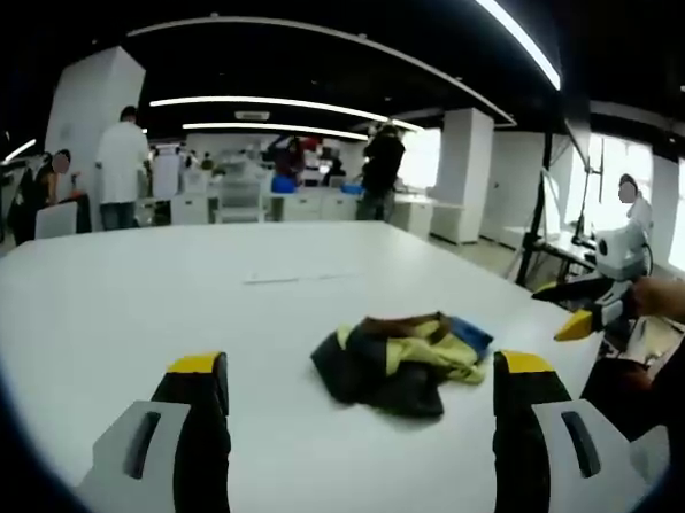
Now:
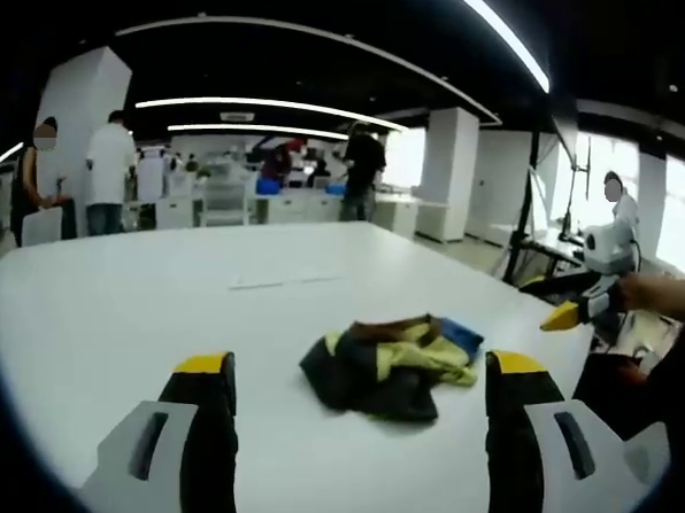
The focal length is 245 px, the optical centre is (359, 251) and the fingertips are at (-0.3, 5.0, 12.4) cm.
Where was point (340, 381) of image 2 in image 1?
[350, 375]
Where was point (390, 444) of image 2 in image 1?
[396, 439]
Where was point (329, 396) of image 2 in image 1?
[339, 390]
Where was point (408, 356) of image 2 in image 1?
[417, 352]
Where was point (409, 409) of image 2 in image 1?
[418, 404]
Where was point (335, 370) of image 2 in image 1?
[345, 364]
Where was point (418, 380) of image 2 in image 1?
[426, 376]
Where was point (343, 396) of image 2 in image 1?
[352, 390]
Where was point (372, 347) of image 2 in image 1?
[383, 342]
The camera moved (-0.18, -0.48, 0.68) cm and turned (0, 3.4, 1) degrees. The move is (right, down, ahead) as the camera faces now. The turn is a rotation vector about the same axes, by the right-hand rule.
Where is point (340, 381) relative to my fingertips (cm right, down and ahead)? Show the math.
In image 1: (350, 375)
Lens distortion: too large to triangulate
Estimated depth ≈ 25.7 cm
Right of the camera ≈ -2.3 cm
Down from the camera ≈ 15.3 cm
From the fingertips = (right, down, depth) - fingertips = (-2.3, 15.3, 25.7) - (-0.3, 5.0, 12.4) = (-2.0, 10.3, 13.3) cm
Is that point where the fingertips would close? no
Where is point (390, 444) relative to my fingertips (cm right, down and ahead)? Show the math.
In image 1: (396, 439)
Lens distortion: too large to triangulate
Estimated depth ≈ 19.8 cm
Right of the camera ≈ 3.2 cm
Down from the camera ≈ 20.5 cm
From the fingertips = (right, down, depth) - fingertips = (3.2, 20.5, 19.8) - (-0.3, 5.0, 12.4) = (3.5, 15.5, 7.4) cm
Is that point where the fingertips would close? no
